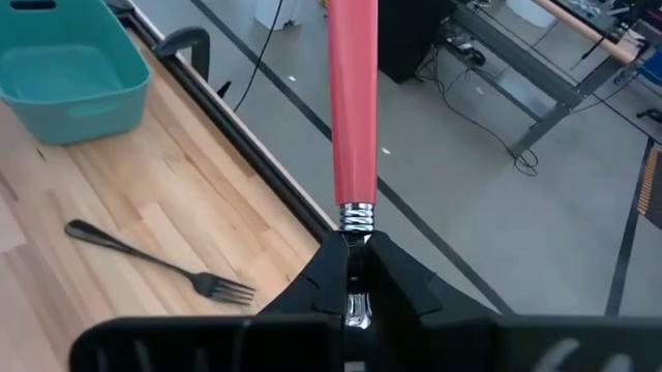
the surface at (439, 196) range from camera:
187 centimetres
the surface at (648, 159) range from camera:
324 centimetres
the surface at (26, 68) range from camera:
44 centimetres
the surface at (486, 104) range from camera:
270 centimetres
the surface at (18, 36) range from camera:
44 centimetres
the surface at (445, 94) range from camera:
257 centimetres
